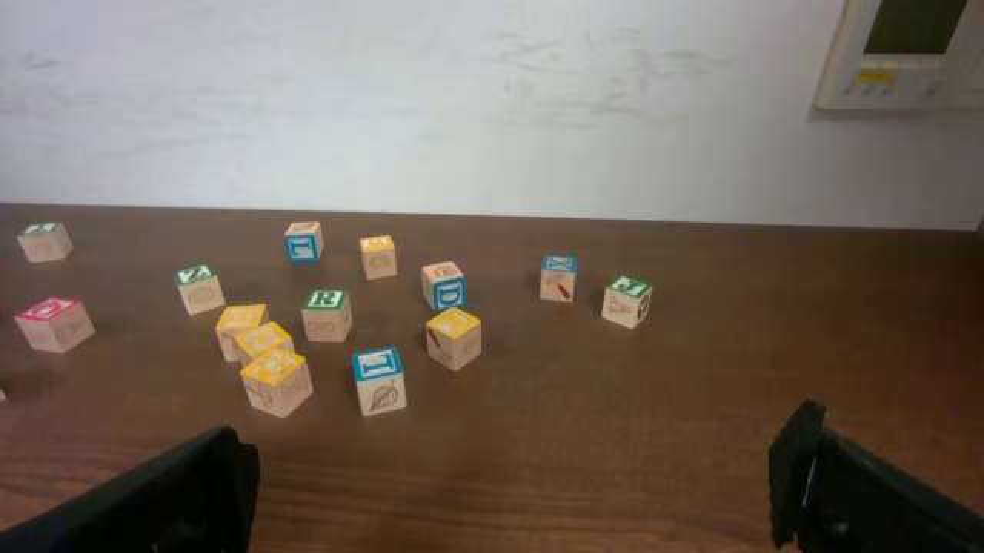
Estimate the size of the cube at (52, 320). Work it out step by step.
Physical size ≈ 4.3 cm
Endpoints: (42, 301), (68, 348)
Size in pixels = √((68 - 42)² + (348 - 301)²) = 54 px
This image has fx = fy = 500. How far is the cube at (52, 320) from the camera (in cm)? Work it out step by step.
Distance from the camera = focal length × physical size / size in pixels = 500 × 4.3 / 54 = 39.8 cm
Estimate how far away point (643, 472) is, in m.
0.293
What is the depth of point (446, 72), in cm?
54.5
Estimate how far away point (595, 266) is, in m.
0.513
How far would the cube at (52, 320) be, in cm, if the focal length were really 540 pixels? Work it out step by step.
Distance from the camera = focal length × physical size / size in pixels = 540 × 4.3 / 54 = 43.0 cm
